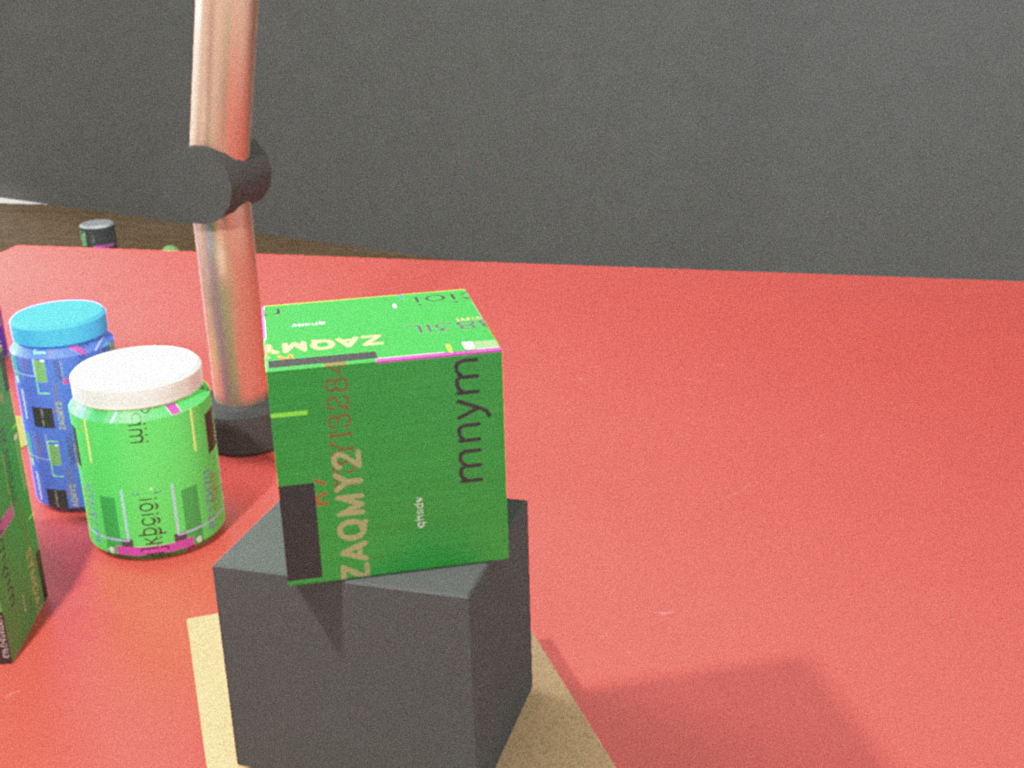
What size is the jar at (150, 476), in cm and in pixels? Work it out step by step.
Real size ≈ 13.0 cm
Edges: (132, 347), (162, 557)
Size in the image = √((162 - 132)² + (557 - 347)²) = 212 px
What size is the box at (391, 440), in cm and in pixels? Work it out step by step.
Real size ≈ 10.3 cm
Edges: (377, 297), (404, 571)
Size in the image = √((404 - 377)² + (571 - 297)²) = 275 px
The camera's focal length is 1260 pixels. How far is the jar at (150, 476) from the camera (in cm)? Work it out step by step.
Distance from the camera = focal length × real size / size in the image = 1260 × 13.0 / 212 = 77.3 cm
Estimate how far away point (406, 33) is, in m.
4.51
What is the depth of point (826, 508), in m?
0.80
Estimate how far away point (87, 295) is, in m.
1.29
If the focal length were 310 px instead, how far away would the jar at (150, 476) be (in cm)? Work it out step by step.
Distance from the camera = focal length × real size / size in the image = 310 × 13.0 / 212 = 19.0 cm
